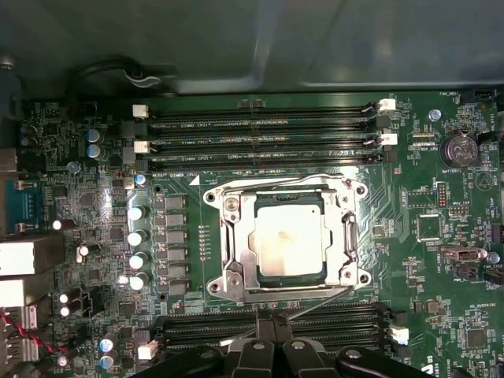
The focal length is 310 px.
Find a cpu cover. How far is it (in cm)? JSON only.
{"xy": [235, 236], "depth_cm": 18.8}
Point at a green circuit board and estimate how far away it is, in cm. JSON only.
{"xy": [409, 261], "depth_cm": 19.9}
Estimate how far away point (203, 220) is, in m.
0.192
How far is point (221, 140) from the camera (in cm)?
19.1
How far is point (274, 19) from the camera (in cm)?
11.9
